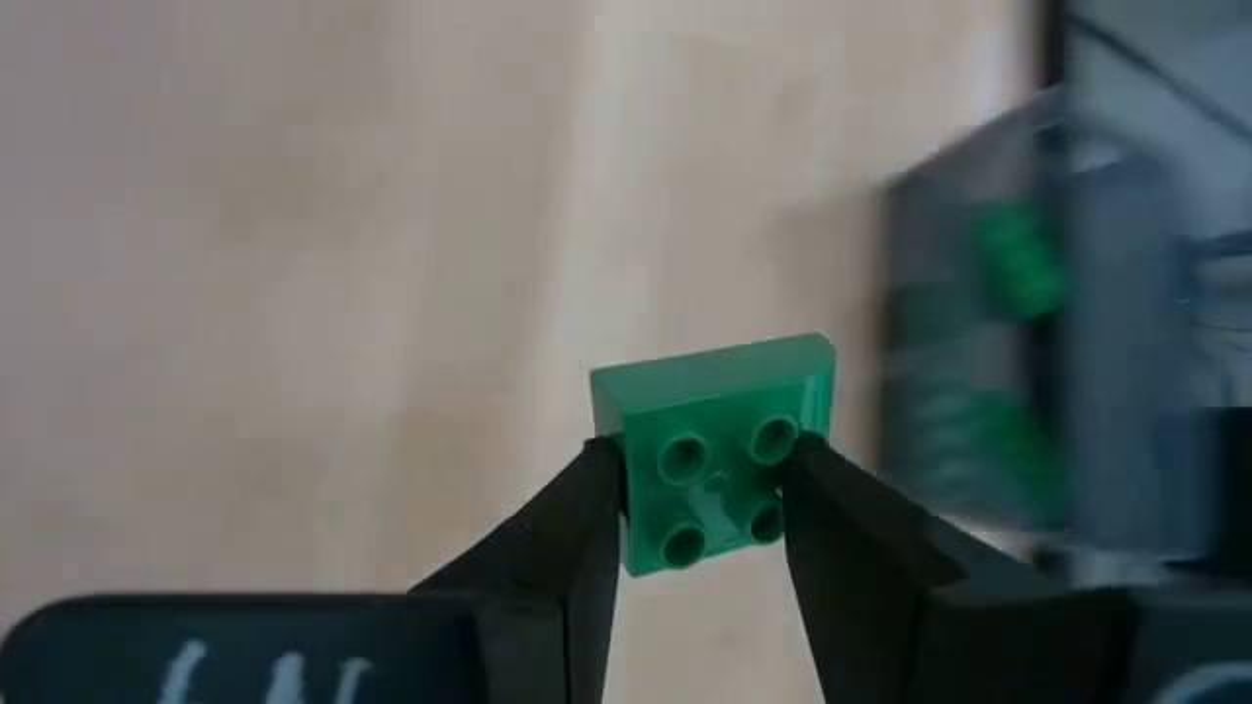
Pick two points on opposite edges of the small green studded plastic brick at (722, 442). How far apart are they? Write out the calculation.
True span ≈ 3.3 cm
Opposite edges: (708, 350), (740, 547)
Apparent span = √((740 − 708)² + (547 − 350)²) = 200 px
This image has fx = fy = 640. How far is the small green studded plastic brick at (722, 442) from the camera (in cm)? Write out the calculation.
Depth = focal length × true span / apparent span = 640 × 3.3 / 200 = 10.6 cm
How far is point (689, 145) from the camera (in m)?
0.28
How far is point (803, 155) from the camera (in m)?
0.30
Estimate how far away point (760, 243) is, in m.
0.29
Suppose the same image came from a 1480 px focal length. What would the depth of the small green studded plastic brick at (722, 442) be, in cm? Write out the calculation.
Depth = focal length × true span / apparent span = 1480 × 3.3 / 200 = 24.4 cm
